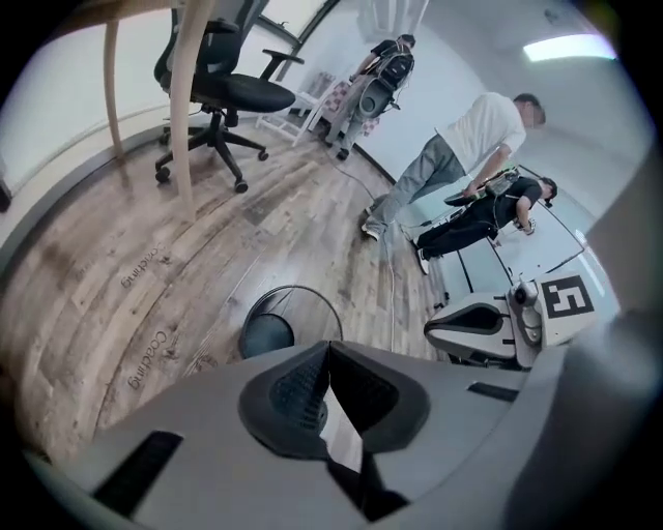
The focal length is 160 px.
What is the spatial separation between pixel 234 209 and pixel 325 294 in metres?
0.58

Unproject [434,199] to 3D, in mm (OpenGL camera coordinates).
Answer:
(2065, 1295, -2540)

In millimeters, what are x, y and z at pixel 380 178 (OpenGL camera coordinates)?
(911, 1505, -2398)

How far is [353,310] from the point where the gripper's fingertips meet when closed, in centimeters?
70.9

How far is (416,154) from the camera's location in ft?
6.99

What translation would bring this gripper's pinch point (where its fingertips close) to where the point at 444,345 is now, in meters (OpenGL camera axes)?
(0.124, -0.036, -0.030)

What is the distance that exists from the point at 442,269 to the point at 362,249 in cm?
192.6

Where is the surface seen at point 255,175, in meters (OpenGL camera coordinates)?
(-0.421, 0.532, -0.792)

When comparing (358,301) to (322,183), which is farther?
(322,183)

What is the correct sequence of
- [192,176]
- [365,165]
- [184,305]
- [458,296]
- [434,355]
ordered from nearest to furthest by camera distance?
[184,305] → [192,176] → [434,355] → [458,296] → [365,165]

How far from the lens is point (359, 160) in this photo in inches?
86.71

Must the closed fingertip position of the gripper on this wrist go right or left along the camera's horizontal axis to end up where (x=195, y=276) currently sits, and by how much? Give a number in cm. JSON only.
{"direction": "left", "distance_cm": 45.2}

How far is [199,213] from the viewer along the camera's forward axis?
52.0 cm

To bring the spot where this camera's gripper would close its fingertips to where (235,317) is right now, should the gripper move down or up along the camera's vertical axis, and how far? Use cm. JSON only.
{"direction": "down", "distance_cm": 11.8}

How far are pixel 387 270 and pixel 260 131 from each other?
159.3 cm

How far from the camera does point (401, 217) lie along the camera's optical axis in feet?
6.57

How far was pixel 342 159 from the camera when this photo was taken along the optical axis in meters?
1.76

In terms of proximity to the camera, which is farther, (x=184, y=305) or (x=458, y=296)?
(x=458, y=296)

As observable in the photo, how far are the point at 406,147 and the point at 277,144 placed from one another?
2.27 metres

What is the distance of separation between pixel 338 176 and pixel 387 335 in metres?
1.45

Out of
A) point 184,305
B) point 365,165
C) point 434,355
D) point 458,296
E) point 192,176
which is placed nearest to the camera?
point 184,305

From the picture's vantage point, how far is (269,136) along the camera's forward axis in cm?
108.9

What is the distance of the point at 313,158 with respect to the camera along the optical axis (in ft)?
4.31

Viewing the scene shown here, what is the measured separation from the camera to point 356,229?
45.64 inches

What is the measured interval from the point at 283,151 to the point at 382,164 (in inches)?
84.32

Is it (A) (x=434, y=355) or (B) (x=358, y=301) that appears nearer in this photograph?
(B) (x=358, y=301)

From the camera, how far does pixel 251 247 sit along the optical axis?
60.7cm
